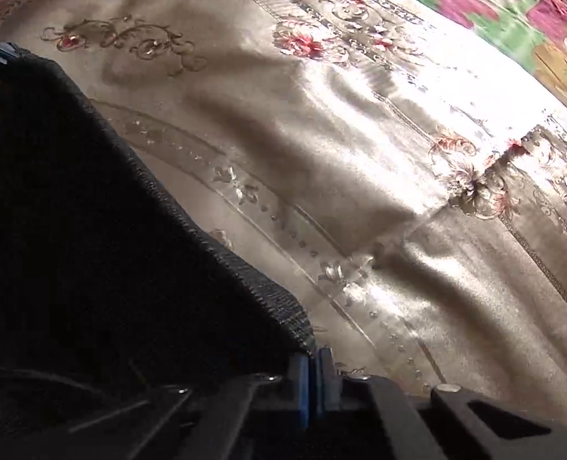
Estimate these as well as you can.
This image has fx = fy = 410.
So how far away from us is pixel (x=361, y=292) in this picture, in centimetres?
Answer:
The depth is 28.2cm.
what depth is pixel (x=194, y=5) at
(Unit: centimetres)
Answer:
Looks like 41.3cm.
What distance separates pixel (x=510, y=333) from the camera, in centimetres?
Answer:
Depth: 27.6cm.
